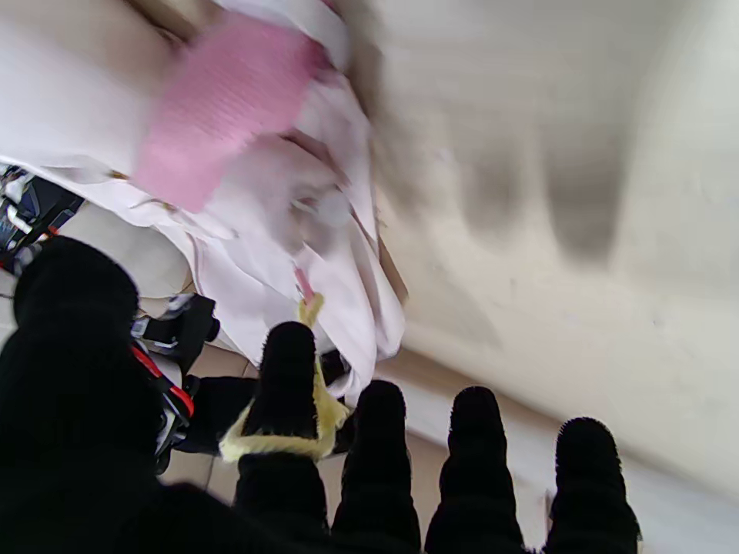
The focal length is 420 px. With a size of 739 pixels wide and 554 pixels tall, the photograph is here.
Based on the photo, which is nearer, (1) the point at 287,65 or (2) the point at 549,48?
(2) the point at 549,48

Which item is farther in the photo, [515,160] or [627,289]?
[627,289]

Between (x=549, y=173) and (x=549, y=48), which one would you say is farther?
(x=549, y=173)

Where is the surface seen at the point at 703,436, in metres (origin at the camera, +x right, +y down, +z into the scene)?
(0.235, 0.112, 0.280)

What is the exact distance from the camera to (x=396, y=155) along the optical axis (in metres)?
0.17

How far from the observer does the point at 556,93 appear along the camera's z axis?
10.7cm

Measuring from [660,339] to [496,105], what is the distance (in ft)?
0.48

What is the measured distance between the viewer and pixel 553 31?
0.307 ft

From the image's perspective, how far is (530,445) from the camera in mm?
449

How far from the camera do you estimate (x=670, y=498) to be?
1.291 feet

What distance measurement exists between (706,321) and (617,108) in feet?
0.36

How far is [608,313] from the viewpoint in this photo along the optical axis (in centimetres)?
19.4

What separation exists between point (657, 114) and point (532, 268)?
10.5cm

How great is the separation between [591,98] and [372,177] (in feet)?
0.36

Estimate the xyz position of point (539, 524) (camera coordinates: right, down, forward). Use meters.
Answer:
(0.174, 0.253, 0.416)

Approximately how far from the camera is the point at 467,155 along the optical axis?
5.84 inches

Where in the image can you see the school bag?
[255,201]

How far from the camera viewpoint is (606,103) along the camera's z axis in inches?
4.00
